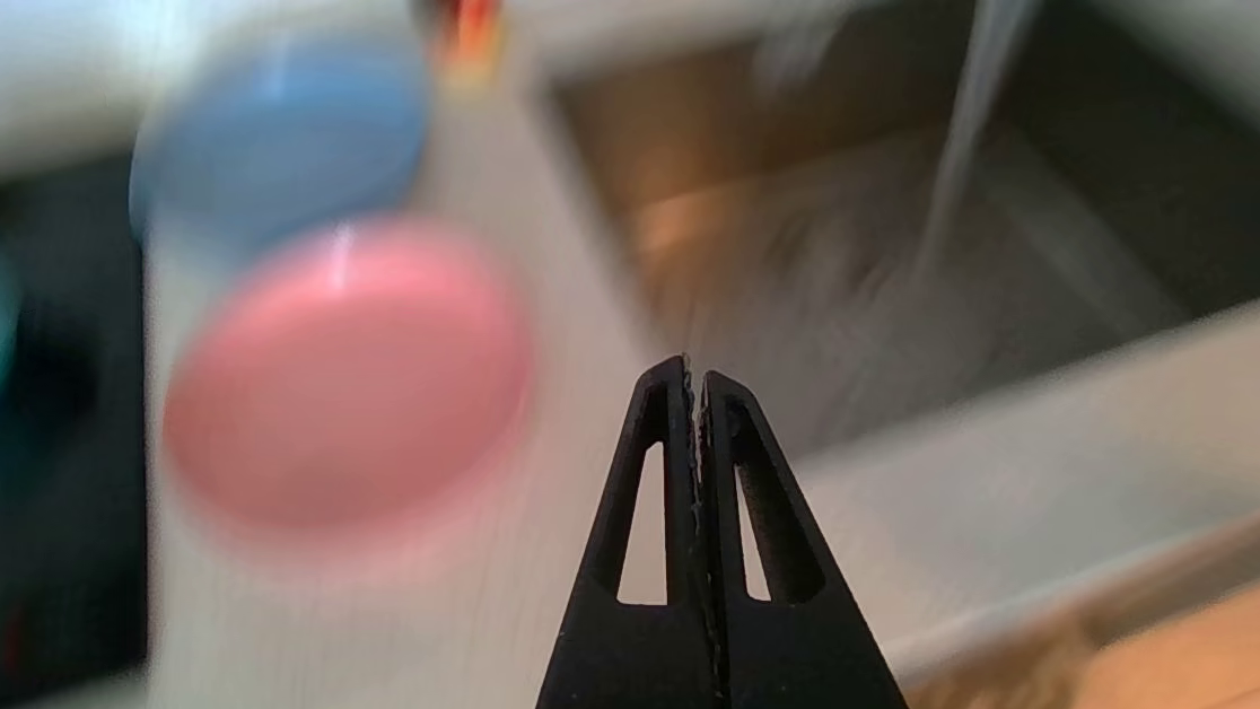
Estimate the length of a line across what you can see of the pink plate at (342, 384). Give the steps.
Actual size ≈ 19.8 cm
Opposite edges: (178, 475), (510, 292)
Apparent size = √((510 − 178)² + (475 − 292)²) = 379 px
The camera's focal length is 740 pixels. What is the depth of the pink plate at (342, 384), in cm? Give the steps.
Depth = focal length × actual size / apparent size = 740 × 19.8 / 379 = 38.7 cm
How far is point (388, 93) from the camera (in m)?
0.553
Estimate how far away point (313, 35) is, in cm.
61.9
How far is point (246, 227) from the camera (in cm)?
49.1
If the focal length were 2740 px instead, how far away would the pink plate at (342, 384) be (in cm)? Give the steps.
Depth = focal length × actual size / apparent size = 2740 × 19.8 / 379 = 143.1 cm
